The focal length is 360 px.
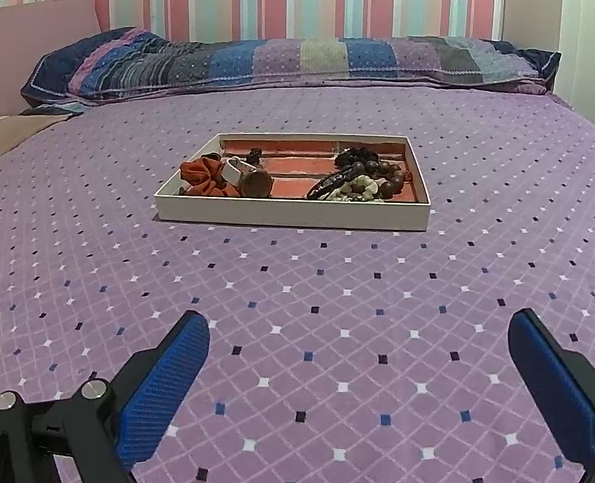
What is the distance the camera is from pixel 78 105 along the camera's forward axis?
1197 mm

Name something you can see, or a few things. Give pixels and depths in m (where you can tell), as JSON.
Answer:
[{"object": "pale band", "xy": [236, 173]}, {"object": "shallow tray", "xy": [291, 214], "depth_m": 0.412}, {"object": "rust-red fabric scrunchie", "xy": [202, 178], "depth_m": 0.450}]

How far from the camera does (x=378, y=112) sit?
823mm

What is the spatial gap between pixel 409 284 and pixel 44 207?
0.570 meters

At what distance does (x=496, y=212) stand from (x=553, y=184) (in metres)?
0.161

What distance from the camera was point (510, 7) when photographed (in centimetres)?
129.8

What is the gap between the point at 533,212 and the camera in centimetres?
40.3

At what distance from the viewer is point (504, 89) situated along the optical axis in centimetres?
108.4

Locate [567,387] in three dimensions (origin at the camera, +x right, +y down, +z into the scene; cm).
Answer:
(6.1, 3.6, 6.3)

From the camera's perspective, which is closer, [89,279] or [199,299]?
[199,299]

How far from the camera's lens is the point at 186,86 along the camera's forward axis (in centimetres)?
118.0

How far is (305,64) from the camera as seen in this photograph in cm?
113.5

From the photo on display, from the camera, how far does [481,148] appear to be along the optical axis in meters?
0.597

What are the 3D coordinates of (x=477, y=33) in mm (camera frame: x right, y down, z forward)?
(895, -1068, 1486)

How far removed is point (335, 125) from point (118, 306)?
577 mm

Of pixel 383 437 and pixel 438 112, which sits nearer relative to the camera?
pixel 383 437

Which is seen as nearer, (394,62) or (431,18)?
(394,62)

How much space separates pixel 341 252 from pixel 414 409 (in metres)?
0.193
